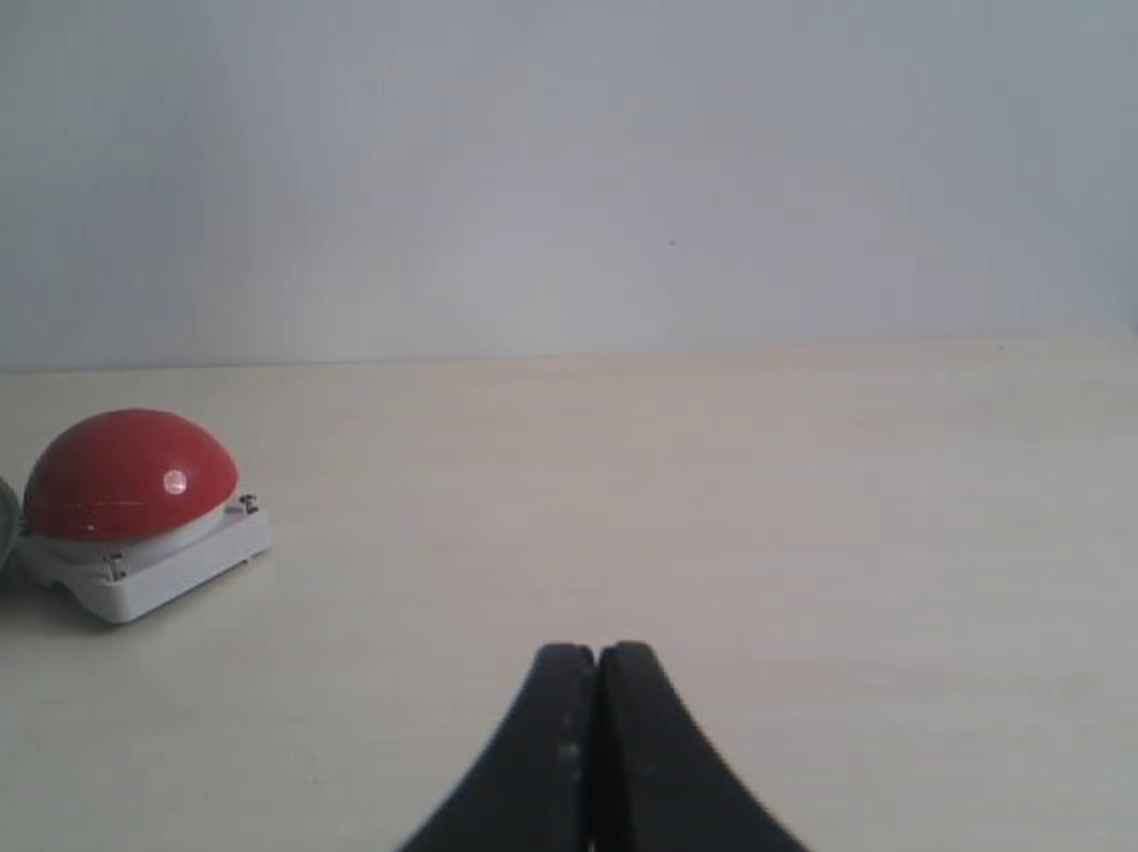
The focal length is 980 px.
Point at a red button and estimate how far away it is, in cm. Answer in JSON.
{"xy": [125, 475], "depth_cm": 43.9}
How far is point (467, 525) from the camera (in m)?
0.511
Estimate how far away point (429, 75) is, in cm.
60.0
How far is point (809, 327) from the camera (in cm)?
70.1
